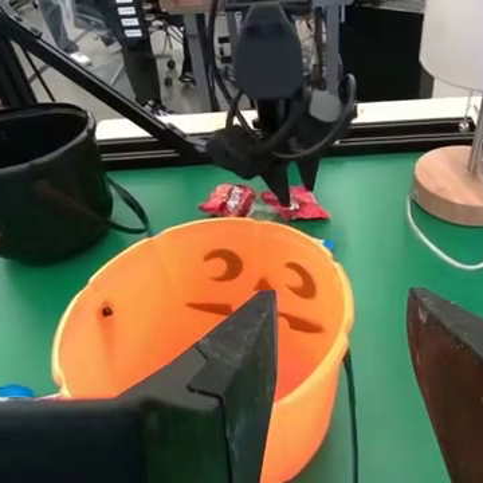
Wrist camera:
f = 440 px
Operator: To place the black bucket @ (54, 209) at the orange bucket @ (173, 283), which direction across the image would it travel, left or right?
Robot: right
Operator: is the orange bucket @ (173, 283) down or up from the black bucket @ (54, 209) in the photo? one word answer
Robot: down
